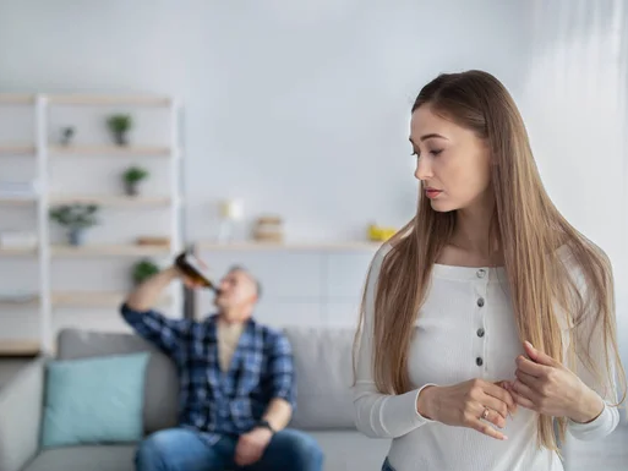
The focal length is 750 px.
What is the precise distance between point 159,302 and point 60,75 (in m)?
1.99

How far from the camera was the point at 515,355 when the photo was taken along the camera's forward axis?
1.19 metres

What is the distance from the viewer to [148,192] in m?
5.77

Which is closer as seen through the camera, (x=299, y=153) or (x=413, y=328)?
(x=413, y=328)

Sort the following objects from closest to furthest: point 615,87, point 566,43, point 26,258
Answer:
point 615,87
point 566,43
point 26,258

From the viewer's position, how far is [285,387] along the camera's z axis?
2.56 metres

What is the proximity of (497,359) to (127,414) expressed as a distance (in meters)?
1.78

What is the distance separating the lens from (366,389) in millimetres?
1293

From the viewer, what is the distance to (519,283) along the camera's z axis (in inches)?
45.4

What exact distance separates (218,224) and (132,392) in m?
3.41

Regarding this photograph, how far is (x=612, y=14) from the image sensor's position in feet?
12.8

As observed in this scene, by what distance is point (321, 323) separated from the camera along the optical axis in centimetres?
583

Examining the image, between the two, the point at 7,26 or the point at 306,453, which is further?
the point at 7,26

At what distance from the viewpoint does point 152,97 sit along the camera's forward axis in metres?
5.80

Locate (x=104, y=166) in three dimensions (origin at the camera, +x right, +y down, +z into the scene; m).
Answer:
(-1.62, -0.53, 5.76)

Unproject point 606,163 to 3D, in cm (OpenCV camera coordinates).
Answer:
(153, -38, 390)

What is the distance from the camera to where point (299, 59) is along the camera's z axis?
5.97 meters

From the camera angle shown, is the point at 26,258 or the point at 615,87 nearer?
the point at 615,87

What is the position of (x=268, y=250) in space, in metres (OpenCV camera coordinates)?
(-0.35, 0.11, 5.81)

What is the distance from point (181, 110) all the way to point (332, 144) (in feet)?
4.04

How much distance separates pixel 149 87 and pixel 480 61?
104 inches

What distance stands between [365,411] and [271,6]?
512 centimetres

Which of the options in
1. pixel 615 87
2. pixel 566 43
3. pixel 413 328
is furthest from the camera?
pixel 566 43
